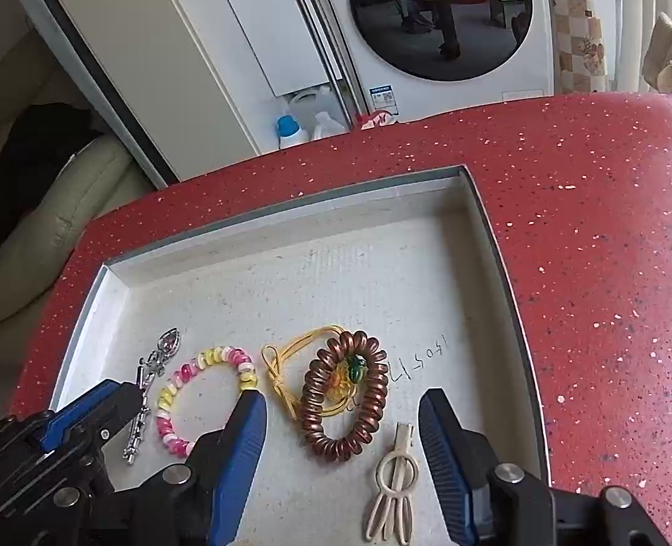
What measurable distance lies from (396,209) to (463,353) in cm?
10.5

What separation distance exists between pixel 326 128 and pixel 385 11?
391 mm

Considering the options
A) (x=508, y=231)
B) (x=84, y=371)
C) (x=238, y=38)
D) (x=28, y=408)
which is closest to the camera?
(x=508, y=231)

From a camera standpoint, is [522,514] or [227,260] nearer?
[522,514]

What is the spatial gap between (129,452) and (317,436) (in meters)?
0.130

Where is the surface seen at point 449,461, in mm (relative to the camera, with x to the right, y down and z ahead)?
(27, 45, 82)

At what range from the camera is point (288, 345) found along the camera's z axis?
214 mm

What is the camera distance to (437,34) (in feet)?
2.970

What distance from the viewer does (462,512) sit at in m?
0.067

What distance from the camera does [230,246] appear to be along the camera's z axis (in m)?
0.274

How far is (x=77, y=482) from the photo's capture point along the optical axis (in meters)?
0.108

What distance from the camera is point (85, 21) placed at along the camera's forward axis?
620 millimetres

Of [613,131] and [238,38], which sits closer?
[613,131]

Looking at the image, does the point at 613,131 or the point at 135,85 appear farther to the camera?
the point at 135,85

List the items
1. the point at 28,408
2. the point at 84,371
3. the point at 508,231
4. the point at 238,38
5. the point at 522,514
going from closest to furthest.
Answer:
the point at 522,514
the point at 508,231
the point at 84,371
the point at 28,408
the point at 238,38

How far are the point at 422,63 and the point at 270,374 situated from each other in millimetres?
1061

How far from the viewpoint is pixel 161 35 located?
68.4 centimetres

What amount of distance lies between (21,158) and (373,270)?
4.025 ft

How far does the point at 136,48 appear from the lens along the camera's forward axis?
70.1 cm

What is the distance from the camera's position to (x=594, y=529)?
0.182 ft

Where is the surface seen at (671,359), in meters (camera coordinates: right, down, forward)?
(0.171, 0.040, 0.138)

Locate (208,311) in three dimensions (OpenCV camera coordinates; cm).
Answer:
(-8.7, 2.5, 25.6)
